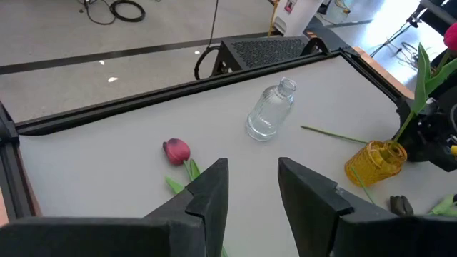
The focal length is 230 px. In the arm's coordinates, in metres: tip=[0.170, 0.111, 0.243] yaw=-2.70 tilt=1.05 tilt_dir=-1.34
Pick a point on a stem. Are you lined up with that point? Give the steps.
Stem: pixel (311, 128)
Where the gripper would land if lowered vertically: below the image
Gap right in the image ≈ 0.263 m
Gap up in the image ≈ 0.268 m
Image right, in the arm's axes = (cos(yaw), sin(yaw)) = (cos(-2.70), sin(-2.70)) = (-0.904, -0.427)
Image up, in the arm's axes = (-sin(yaw), cos(yaw)) = (0.427, -0.904)
Move = gap right * image right + gap up * image up = 0.263 * (-0.904, -0.427) + 0.268 * (0.427, -0.904) = (-0.123, -0.355) m
Target = tip + move = (0.170, 0.111) + (-0.123, -0.355) = (0.047, -0.244) m
Distance to move = sqrt((-0.123)^2 + (-0.355)^2) = 0.376 m
Lined up (within 0.02 m)? 0.376 >= 0.02, so no
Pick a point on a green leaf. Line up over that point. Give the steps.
Green leaf: pixel (170, 181)
Where the gripper would land if lowered vertically: below the image
Gap right in the image ≈ -0.022 m
Gap up in the image ≈ 0.100 m
Image right, in the arm's axes = (cos(yaw), sin(yaw)) = (cos(-2.70), sin(-2.70)) = (-0.904, -0.427)
Image up, in the arm's axes = (-sin(yaw), cos(yaw)) = (0.427, -0.904)
Move = gap right * image right + gap up * image up = -0.022 * (-0.904, -0.427) + 0.100 * (0.427, -0.904) = (0.063, -0.081) m
Target = tip + move = (0.170, 0.111) + (0.063, -0.081) = (0.233, 0.030) m
Distance to move = sqrt(0.063^2 + (-0.081)^2) = 0.103 m
Already lined up (within 0.02 m)? 0.103 >= 0.02, so no
